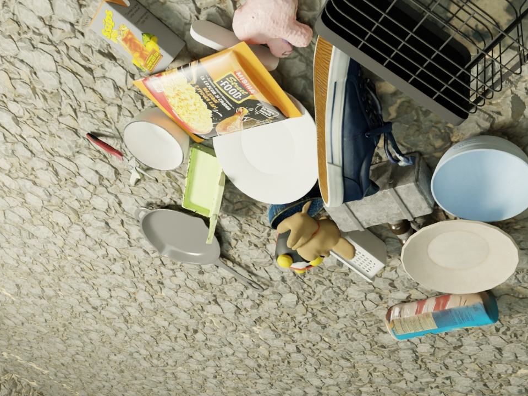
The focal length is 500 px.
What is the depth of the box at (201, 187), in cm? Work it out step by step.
Opposite edges: (195, 143), (209, 243)
Physical span ≈ 19.9 cm
Apparent span = √((209 - 195)² + (243 - 143)²) = 101 px
Distance from the camera = focal length · physical span / apparent span = 500 · 19.9 / 101 = 98.5 cm
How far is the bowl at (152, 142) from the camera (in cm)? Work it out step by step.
Opposite edges: (132, 119), (181, 164)
Physical span ≈ 11.9 cm
Apparent span = √((181 - 132)² + (164 - 119)²) = 67 px
Distance from the camera = focal length · physical span / apparent span = 500 · 11.9 / 67 = 88.8 cm
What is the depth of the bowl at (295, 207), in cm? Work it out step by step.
Opposite edges: (269, 221), (321, 197)
Physical span ≈ 10.7 cm
Apparent span = √((321 - 269)² + (221 - 197)²) = 57 px
Distance from the camera = focal length · physical span / apparent span = 500 · 10.7 / 57 = 93.9 cm
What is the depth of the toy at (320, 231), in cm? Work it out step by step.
Opposite edges: (306, 202), (351, 259)
Physical span ≈ 13.2 cm
Apparent span = √((351 - 306)² + (259 - 202)²) = 73 px
Distance from the camera = focal length · physical span / apparent span = 500 · 13.2 / 73 = 90.4 cm
